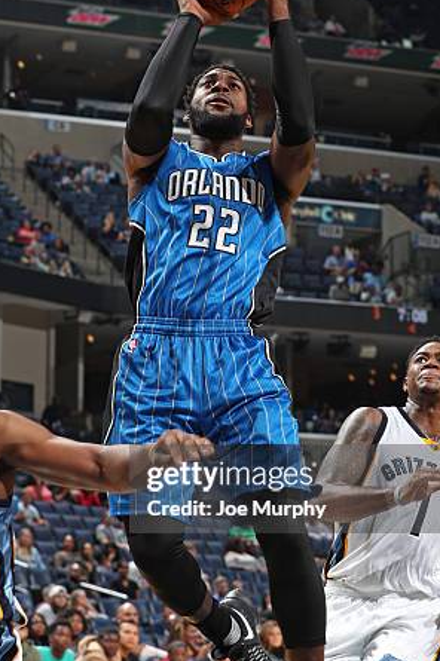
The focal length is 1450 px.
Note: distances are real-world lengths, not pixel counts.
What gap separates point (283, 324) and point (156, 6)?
33.3 feet

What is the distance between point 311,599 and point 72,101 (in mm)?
31106

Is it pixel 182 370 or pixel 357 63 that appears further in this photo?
pixel 357 63

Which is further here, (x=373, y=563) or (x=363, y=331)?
(x=363, y=331)

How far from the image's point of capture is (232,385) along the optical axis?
5297mm

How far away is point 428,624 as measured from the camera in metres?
6.16

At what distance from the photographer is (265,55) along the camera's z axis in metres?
33.5

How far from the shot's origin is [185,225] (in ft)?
18.0

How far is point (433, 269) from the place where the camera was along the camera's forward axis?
3043 cm

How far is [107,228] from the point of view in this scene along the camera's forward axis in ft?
92.7

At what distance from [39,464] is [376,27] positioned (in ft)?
109

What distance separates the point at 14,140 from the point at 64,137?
115cm

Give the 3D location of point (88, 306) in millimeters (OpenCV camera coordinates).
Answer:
(-2358, -426, 26002)

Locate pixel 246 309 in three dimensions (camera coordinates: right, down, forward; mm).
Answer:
(98, -78, 5475)

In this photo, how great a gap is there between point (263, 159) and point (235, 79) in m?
0.34

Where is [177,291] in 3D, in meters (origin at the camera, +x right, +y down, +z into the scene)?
(-0.16, -0.14, 5.43)

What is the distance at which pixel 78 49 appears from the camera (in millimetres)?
33237

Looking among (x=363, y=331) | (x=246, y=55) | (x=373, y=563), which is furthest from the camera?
(x=246, y=55)

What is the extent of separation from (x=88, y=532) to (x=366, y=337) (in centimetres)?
1258

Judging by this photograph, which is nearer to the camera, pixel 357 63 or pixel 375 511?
pixel 375 511

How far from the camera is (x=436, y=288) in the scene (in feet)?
95.7

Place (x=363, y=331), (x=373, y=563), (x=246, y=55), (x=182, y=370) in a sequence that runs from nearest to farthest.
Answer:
(x=182, y=370) < (x=373, y=563) < (x=363, y=331) < (x=246, y=55)

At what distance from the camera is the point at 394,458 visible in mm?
6349
